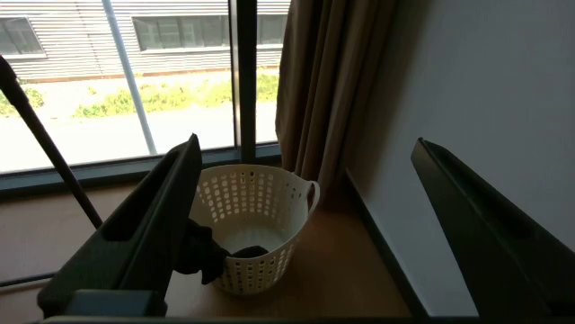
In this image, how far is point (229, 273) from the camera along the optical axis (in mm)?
876

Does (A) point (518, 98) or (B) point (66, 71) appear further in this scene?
(B) point (66, 71)

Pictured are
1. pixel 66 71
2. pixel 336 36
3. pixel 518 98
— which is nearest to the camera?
pixel 518 98

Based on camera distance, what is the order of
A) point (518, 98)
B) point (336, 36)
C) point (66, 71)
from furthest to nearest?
point (66, 71) → point (336, 36) → point (518, 98)

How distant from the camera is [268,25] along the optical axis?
1.247 meters

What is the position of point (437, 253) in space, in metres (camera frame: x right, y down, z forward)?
(0.445, 0.268, 0.851)

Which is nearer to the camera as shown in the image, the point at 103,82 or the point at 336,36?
the point at 336,36

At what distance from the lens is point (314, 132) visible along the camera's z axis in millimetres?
1113

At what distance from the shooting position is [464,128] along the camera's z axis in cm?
70.6

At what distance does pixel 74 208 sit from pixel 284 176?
935 millimetres

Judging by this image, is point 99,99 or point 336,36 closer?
point 336,36

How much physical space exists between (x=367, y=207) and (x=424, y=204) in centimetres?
35.4

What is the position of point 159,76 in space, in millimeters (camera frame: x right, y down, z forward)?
(-584, -394, 1329)

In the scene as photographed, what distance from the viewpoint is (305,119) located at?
42.96 inches

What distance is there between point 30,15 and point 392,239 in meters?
1.577

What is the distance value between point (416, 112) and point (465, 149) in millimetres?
194

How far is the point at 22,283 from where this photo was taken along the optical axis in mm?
1000

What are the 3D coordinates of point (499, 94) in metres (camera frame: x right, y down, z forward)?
(0.450, -0.142, 0.612)

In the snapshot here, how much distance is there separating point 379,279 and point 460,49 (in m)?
0.816

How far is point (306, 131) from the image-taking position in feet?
3.706

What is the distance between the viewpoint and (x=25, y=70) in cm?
117.3

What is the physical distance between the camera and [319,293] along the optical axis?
3.394 ft

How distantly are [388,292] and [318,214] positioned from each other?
16.07 inches
